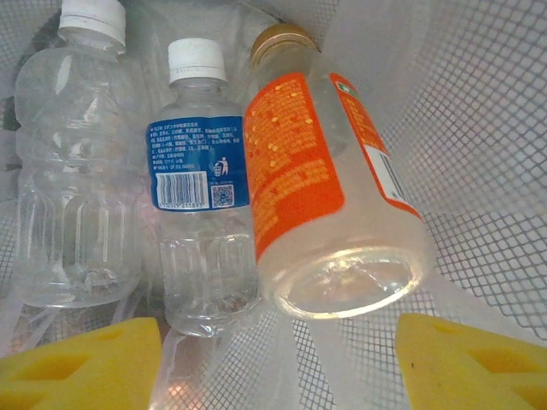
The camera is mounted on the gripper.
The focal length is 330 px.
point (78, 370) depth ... 64 mm
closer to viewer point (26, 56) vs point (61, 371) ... point (61, 371)
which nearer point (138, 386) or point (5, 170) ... point (138, 386)
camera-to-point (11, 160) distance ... 213 mm
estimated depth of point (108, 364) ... 67 mm
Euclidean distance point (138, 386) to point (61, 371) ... 18 mm
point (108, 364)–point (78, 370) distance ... 5 mm
